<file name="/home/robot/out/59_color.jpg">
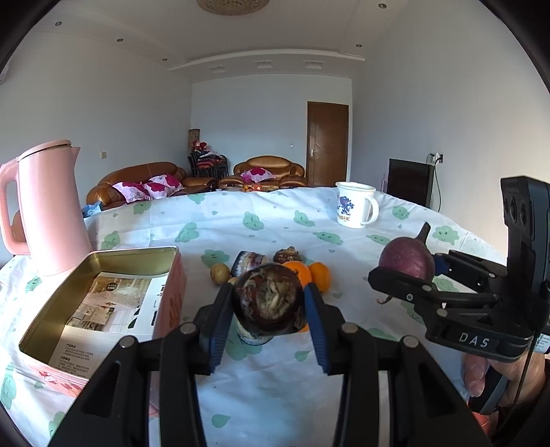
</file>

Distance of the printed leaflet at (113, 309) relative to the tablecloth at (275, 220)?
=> about 381 mm
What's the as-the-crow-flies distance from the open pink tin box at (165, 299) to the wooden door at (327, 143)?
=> about 4516 mm
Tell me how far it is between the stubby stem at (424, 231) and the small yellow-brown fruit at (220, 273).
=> about 225 mm
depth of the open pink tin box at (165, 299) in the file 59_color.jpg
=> about 163 mm
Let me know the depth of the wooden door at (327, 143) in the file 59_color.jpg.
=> about 3997 mm
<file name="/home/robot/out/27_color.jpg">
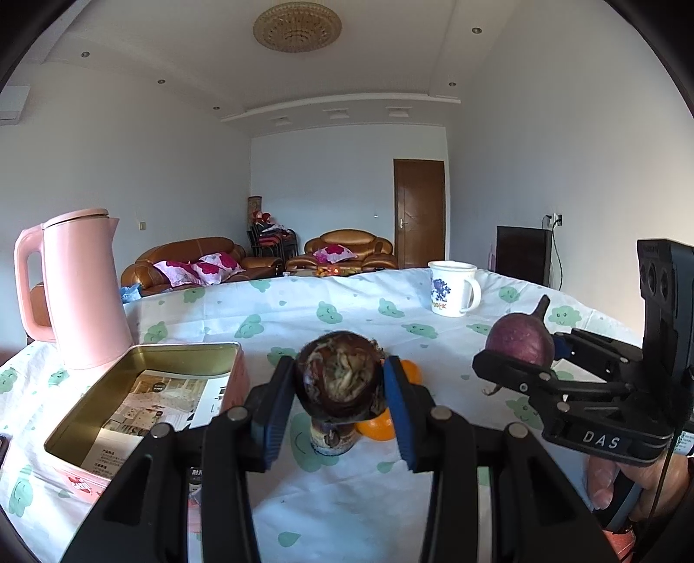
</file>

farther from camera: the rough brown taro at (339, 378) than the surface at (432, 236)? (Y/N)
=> N
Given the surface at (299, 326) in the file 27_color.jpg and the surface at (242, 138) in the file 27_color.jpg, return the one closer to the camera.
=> the surface at (299, 326) in the file 27_color.jpg
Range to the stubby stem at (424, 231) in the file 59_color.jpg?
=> about 141 mm
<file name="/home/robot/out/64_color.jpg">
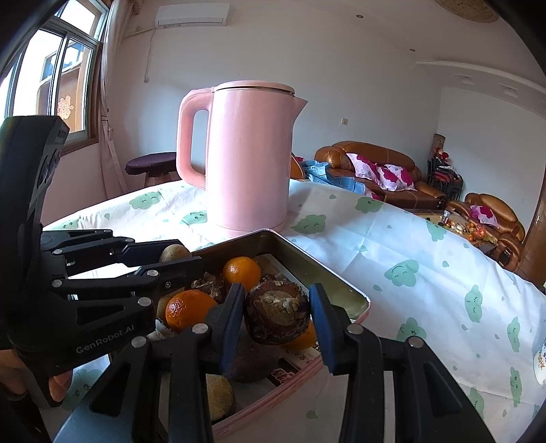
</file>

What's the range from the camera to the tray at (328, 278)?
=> about 193 mm
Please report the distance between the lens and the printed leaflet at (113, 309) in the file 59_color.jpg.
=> about 189 mm
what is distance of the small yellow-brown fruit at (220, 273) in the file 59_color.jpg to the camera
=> about 251 mm
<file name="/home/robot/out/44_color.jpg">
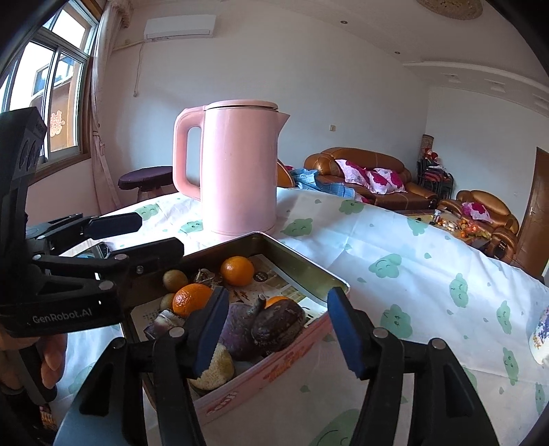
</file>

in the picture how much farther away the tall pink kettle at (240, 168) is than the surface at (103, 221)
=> about 162 mm
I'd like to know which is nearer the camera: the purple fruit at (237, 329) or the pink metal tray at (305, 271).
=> the purple fruit
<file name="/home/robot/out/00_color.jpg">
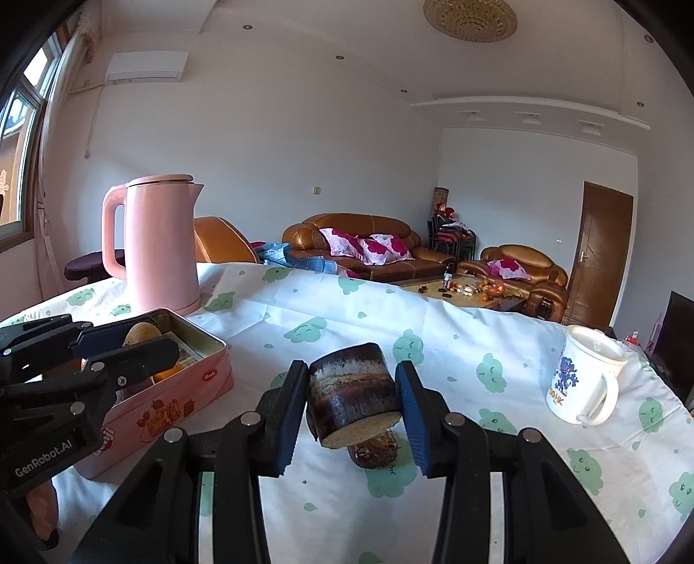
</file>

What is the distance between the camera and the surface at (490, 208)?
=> about 3682 mm
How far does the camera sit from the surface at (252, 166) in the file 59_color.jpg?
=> about 3892 mm
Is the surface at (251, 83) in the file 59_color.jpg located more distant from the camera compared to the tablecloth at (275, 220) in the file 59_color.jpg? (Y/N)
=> Y
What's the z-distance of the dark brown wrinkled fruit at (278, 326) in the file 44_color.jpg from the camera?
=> about 123 mm
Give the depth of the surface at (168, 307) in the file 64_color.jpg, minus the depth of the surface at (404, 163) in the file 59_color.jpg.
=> -1383 mm
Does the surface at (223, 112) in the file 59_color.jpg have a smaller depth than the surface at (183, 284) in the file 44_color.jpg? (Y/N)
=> N
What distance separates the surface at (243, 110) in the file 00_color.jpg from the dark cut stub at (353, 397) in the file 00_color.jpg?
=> about 2863 mm
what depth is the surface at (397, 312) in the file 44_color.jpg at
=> about 222 mm
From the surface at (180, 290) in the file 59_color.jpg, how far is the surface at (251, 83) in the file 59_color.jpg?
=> about 4798 mm
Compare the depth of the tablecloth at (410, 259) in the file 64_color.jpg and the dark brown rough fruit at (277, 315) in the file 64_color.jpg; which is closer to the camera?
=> the dark brown rough fruit
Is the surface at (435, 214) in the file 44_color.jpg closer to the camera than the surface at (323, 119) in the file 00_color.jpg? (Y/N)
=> Y
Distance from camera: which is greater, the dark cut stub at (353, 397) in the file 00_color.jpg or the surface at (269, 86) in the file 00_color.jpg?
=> the surface at (269, 86) in the file 00_color.jpg
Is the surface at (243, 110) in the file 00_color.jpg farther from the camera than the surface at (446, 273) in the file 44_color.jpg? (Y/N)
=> Y
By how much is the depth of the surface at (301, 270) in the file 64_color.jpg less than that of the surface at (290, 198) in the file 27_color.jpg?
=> 4179 mm
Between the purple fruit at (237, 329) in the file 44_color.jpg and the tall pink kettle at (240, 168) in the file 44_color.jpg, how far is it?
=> about 231 mm
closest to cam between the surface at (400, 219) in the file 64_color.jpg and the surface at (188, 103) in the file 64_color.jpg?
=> the surface at (188, 103) in the file 64_color.jpg
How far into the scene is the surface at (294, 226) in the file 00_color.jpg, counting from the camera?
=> about 2673 mm
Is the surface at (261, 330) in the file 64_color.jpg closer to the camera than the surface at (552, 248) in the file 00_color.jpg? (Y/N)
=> Y
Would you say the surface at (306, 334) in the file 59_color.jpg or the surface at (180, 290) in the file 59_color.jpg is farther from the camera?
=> the surface at (180, 290) in the file 59_color.jpg
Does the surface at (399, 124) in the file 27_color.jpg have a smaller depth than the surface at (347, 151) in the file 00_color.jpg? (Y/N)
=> N
